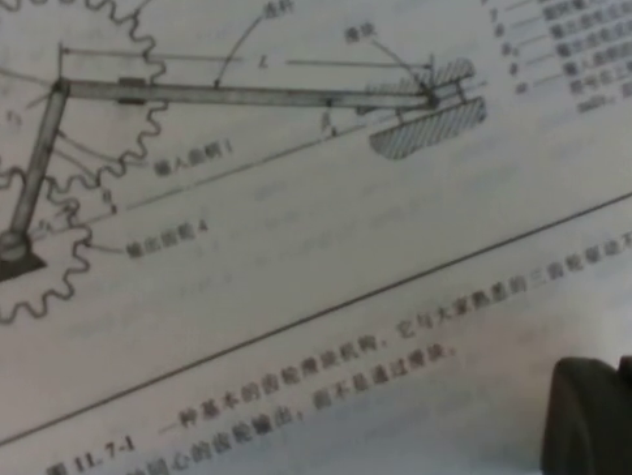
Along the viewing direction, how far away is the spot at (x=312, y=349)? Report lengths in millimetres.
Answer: 122
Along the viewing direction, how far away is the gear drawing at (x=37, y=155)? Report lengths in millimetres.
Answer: 120
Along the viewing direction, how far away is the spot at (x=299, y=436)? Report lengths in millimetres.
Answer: 121
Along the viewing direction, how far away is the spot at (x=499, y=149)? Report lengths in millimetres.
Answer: 131
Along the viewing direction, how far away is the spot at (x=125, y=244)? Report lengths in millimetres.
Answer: 120
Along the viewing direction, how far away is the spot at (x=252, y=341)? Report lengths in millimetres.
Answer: 121
